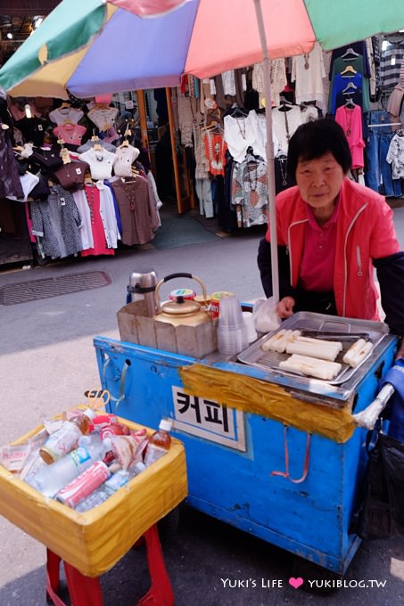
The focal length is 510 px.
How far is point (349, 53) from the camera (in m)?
8.43
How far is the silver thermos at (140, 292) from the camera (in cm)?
244.9
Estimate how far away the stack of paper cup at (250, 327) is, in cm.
226.2
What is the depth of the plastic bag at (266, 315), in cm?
237.7
